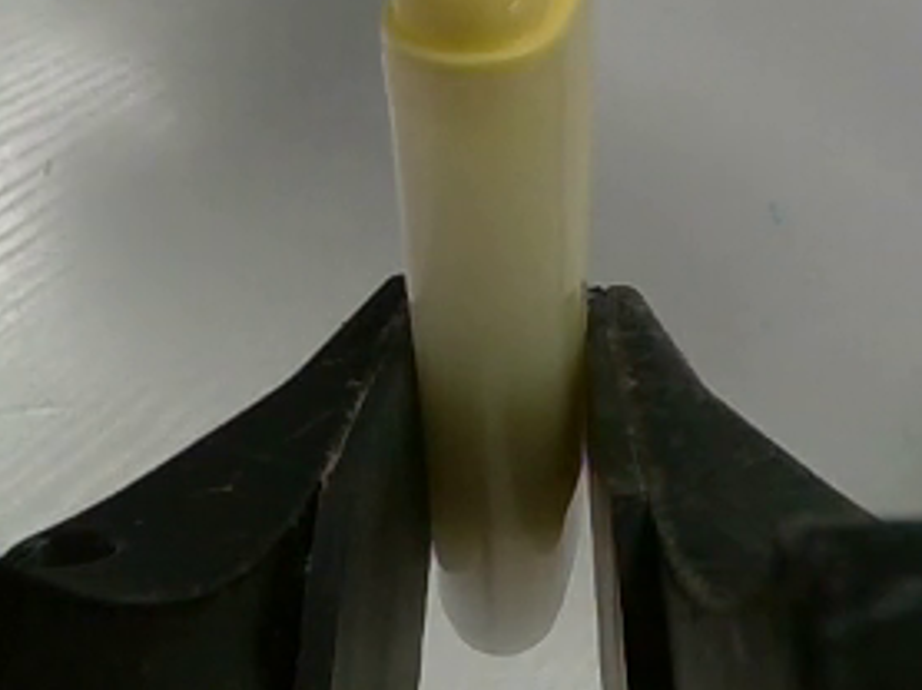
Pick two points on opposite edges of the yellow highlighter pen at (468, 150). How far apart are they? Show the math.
Actual size ≈ 1.6 cm
Edge pixels: (396, 150), (592, 150)
Size in the image = 592 - 396 = 196 px
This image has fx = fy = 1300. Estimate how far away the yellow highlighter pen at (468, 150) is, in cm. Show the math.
Depth = focal length × actual size / size in the image = 1300 × 1.6 / 196 = 10.6 cm
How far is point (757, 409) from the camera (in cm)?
36.1
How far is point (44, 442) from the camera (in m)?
0.272
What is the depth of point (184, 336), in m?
0.295
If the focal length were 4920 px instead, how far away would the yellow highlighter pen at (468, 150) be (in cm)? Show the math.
Depth = focal length × actual size / size in the image = 4920 × 1.6 / 196 = 40.2 cm
